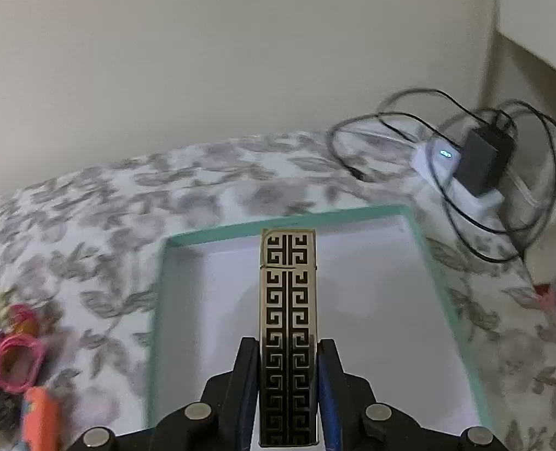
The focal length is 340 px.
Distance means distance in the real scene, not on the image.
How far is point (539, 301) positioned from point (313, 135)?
1.138 feet

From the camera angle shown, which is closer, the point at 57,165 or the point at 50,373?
the point at 50,373

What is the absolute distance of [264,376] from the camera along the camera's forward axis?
0.346 ft

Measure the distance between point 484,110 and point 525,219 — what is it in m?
0.218

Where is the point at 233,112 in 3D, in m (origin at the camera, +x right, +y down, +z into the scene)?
(-0.065, -0.168, 0.477)

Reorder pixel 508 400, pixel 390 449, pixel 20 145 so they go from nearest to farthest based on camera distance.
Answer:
1. pixel 390 449
2. pixel 508 400
3. pixel 20 145

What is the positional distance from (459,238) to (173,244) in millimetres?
283

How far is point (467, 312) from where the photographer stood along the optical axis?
252 mm

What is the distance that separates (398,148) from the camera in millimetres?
416

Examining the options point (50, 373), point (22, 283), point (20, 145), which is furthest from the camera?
point (20, 145)

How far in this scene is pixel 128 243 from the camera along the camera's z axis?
348 millimetres

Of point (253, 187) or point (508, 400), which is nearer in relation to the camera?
point (508, 400)

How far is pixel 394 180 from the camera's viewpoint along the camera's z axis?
375 millimetres

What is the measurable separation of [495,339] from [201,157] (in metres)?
0.402

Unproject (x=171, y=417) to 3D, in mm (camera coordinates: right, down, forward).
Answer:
(-27, 47, 71)

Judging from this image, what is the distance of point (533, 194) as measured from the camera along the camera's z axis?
1.065ft

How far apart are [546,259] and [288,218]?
27.4cm

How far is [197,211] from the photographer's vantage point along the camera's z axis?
0.367 metres

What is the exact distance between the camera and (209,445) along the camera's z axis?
6.6cm

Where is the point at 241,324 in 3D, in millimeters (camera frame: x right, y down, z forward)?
(-30, 81, 267)

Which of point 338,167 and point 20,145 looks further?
point 20,145

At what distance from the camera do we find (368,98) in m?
0.472

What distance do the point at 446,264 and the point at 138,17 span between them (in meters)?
0.475
